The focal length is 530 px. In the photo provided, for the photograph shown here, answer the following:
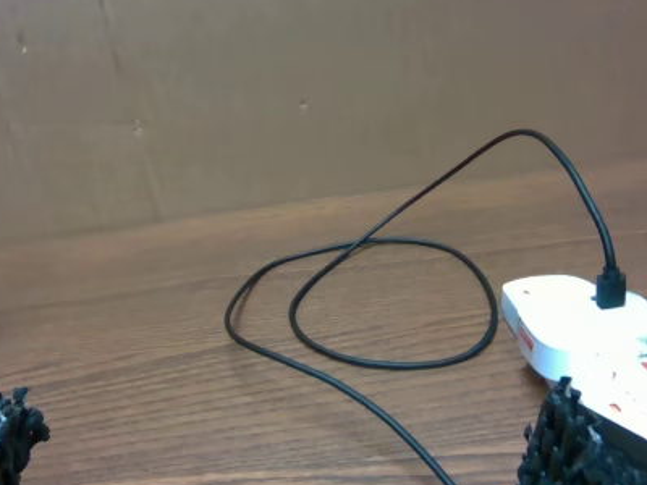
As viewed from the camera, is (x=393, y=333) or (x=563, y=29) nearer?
(x=393, y=333)

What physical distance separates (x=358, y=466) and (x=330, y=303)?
160 millimetres

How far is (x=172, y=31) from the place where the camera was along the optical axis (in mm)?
542

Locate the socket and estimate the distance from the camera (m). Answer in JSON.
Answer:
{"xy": [594, 335], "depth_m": 0.297}

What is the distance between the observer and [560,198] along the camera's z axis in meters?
0.563

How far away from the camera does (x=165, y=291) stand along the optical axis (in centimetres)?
48.5

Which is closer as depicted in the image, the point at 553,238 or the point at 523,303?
the point at 523,303

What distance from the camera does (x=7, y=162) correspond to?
0.591 m

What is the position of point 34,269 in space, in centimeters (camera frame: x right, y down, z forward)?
(-32.2, 3.0, 56.0)

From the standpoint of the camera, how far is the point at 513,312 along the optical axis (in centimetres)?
35.2

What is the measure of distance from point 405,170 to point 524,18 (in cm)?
20.4

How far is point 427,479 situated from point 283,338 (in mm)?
155

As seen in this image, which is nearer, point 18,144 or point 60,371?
point 60,371

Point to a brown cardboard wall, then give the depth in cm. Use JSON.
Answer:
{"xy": [256, 52], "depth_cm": 55.9}

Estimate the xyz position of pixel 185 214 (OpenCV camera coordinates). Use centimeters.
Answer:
(-17.2, -3.5, 63.8)

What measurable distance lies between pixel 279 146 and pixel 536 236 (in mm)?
291

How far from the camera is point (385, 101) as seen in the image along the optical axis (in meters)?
0.594

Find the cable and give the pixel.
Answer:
(398, 429)

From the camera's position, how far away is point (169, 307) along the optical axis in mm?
459

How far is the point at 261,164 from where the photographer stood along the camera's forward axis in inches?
24.25
